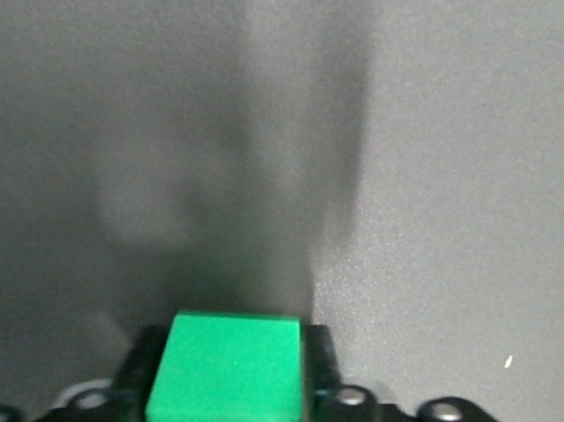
Input: distance from camera to the spot at pixel x=230, y=199?
Output: 5.9 inches
Input: I need the actual distance from the spot at pixel x=230, y=199 to the spot at pixel x=118, y=122, not the on-screen one.
Output: 1.4 inches
Input: For this image, determine the depth of the spot at pixel x=469, y=185.
Output: 6.2 inches
Input: From the camera, how far is the spot at pixel x=395, y=182?
Output: 6.1 inches
